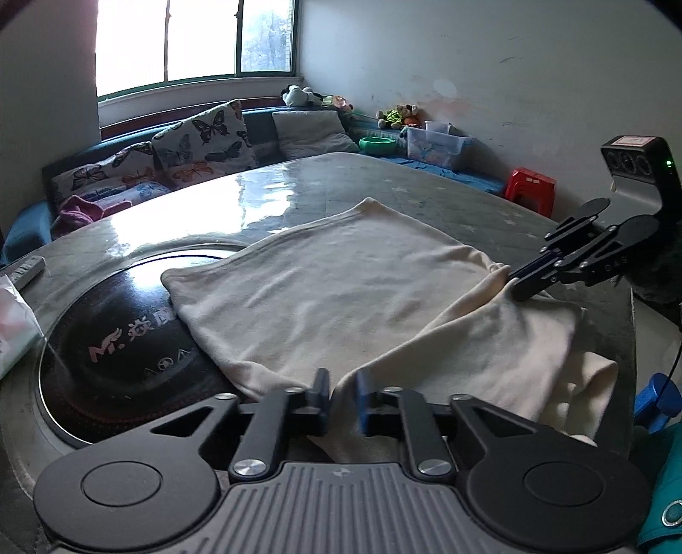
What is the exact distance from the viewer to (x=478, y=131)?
1823 millimetres

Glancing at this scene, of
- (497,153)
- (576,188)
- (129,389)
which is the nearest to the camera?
(129,389)

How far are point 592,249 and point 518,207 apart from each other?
0.36 m

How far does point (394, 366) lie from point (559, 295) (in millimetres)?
239

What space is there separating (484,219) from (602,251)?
0.26 metres

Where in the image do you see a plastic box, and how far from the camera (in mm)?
[435, 145], 1869 mm

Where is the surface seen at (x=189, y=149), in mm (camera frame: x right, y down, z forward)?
(-859, -840, 1478)

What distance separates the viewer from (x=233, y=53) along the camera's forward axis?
6.789 ft

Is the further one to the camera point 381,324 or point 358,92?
point 358,92

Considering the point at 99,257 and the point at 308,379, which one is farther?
the point at 99,257

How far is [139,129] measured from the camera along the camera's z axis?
4.829ft

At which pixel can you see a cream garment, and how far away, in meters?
(341, 290), 0.253 meters

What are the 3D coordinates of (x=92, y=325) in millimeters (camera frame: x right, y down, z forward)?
(-215, 24, 207)

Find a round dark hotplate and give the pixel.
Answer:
[107, 341]

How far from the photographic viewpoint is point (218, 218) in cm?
37.8

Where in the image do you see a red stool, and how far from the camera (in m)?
(531, 188), 1.509 m

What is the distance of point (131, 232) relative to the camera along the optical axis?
348 mm

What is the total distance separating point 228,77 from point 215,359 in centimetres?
298.9

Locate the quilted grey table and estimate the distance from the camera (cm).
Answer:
[299, 188], 48.2 cm

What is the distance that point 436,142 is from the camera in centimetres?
185.5

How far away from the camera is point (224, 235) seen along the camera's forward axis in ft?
1.12

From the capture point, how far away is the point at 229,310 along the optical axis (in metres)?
0.23
